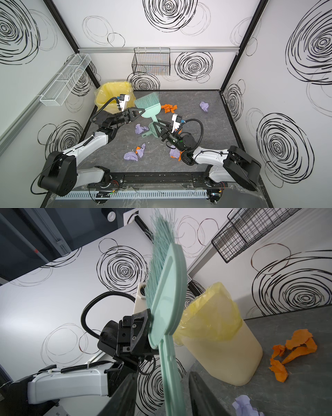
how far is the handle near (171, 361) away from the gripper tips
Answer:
1.7 centimeters
